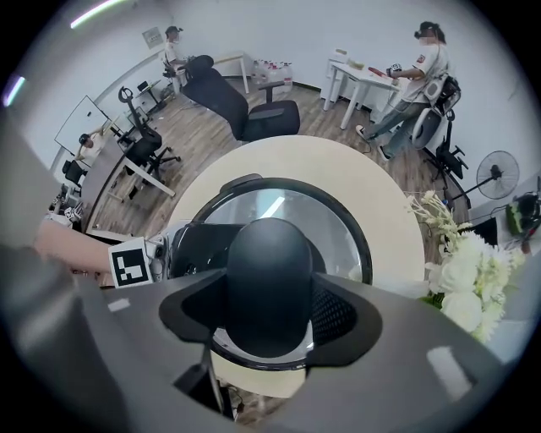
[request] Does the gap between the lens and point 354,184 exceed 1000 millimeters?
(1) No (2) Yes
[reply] (1) No
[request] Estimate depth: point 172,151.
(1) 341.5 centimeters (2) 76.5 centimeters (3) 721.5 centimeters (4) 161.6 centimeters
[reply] (4) 161.6 centimeters
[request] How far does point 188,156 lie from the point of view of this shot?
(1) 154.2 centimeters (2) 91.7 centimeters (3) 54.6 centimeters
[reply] (1) 154.2 centimeters
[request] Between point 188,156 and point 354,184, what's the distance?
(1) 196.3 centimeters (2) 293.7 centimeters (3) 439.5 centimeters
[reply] (1) 196.3 centimeters
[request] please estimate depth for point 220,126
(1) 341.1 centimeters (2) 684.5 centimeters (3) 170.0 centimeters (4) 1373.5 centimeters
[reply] (3) 170.0 centimeters
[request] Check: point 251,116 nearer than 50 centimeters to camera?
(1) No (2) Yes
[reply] (1) No
